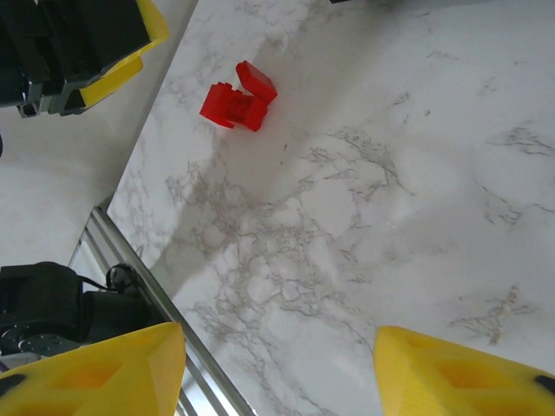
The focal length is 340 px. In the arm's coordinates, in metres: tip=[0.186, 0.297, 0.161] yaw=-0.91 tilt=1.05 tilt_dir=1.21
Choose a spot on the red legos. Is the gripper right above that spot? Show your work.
Red legos: pixel (237, 98)
Where the gripper would land: (452, 349)
Gap right in the image ~ -0.169 m
Gap up in the image ~ 0.258 m
Image right, in the arm's axes = (cos(yaw), sin(yaw)) = (cos(-0.91), sin(-0.91)) = (0.614, -0.790)
Image up, in the arm's axes = (-sin(yaw), cos(yaw)) = (0.790, 0.614)
Move = gap right * image right + gap up * image up = -0.169 * (0.614, -0.790) + 0.258 * (0.790, 0.614) = (0.100, 0.292) m
Target = tip + move = (0.186, 0.297) + (0.100, 0.292) = (0.286, 0.589) m
Length of the move = sqrt(0.100**2 + 0.292**2) = 0.309 m
Lined up (within 0.02 m)? 0.309 >= 0.02, so no
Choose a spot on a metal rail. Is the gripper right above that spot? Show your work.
Metal rail: pixel (162, 299)
Where the gripper would land: (452, 349)
Gap right in the image ~ -0.320 m
Gap up in the image ~ 0.058 m
Image right, in the arm's axes = (cos(yaw), sin(yaw)) = (cos(-0.91), sin(-0.91)) = (0.614, -0.790)
Image up, in the arm's axes = (-sin(yaw), cos(yaw)) = (0.790, 0.614)
Move = gap right * image right + gap up * image up = -0.320 * (0.614, -0.790) + 0.058 * (0.790, 0.614) = (-0.151, 0.288) m
Target = tip + move = (0.186, 0.297) + (-0.151, 0.288) = (0.035, 0.585) m
Length of the move = sqrt((-0.151)**2 + 0.288**2) = 0.325 m
Lined up (within 0.02 m)? 0.325 >= 0.02, so no
